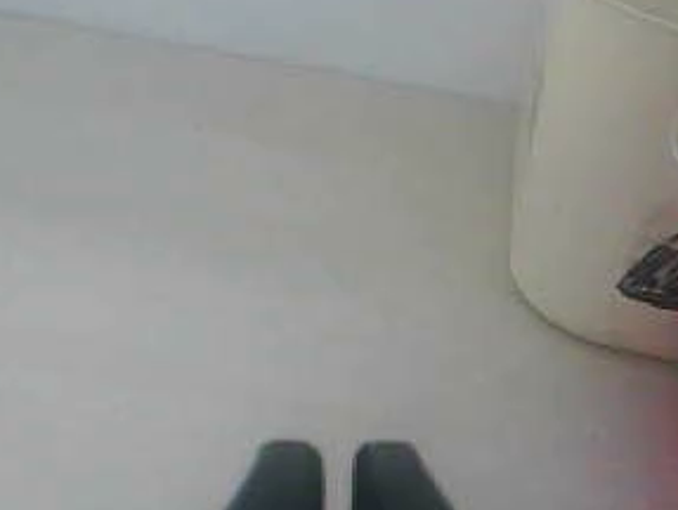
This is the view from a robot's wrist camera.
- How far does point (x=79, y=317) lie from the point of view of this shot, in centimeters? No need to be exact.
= 44
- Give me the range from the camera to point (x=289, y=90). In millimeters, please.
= 646
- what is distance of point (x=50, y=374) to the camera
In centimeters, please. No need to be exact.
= 41
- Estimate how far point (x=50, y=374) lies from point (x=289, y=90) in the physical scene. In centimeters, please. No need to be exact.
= 28
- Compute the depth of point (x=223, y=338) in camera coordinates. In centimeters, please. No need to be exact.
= 44
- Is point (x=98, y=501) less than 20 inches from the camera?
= yes
